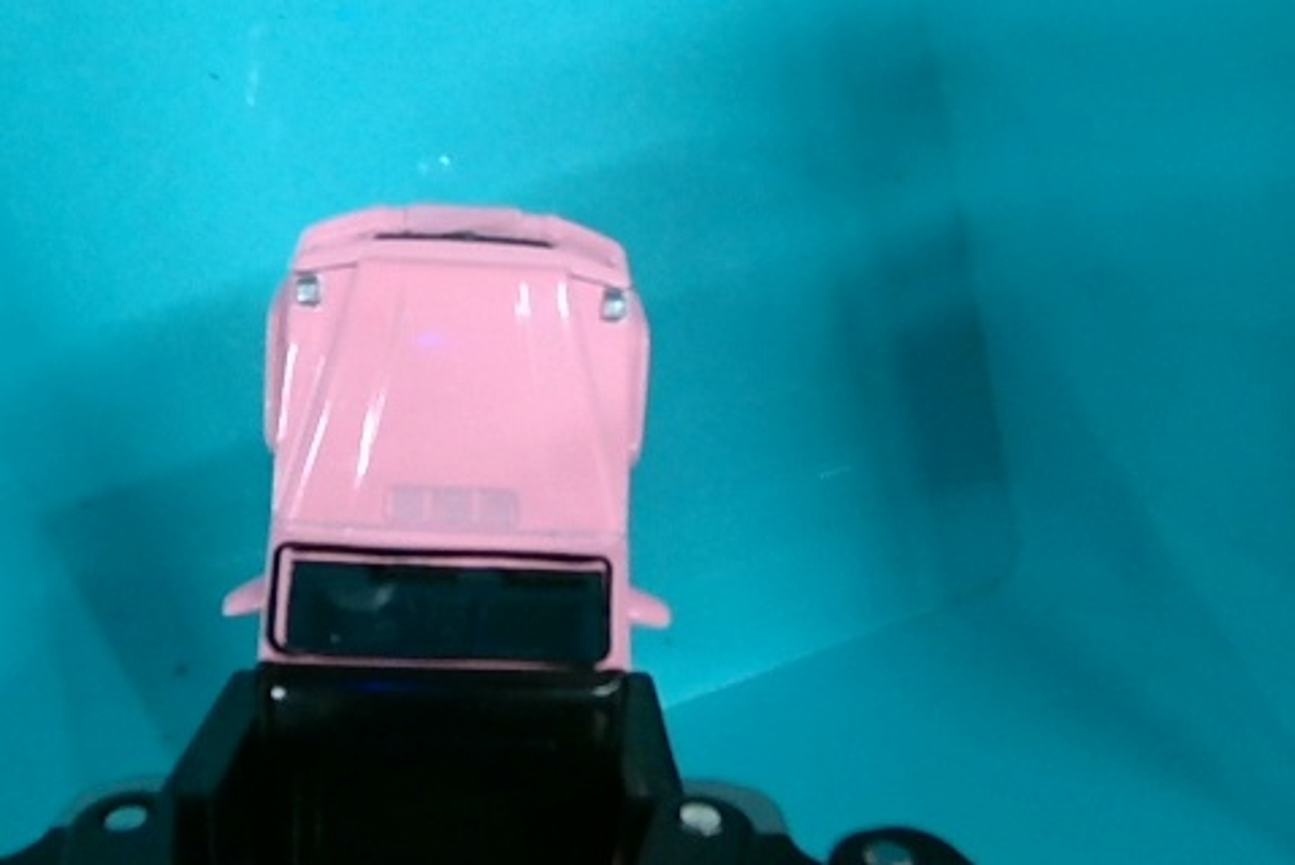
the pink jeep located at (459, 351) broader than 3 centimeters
Yes.

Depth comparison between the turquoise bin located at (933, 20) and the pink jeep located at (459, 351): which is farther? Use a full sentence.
Between the turquoise bin located at (933, 20) and the pink jeep located at (459, 351), the more distant from the lens is the turquoise bin.

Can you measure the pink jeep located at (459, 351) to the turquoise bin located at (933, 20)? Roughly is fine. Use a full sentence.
The real-world distance between the pink jeep located at (459, 351) and the turquoise bin located at (933, 20) is approximately 14 centimeters.

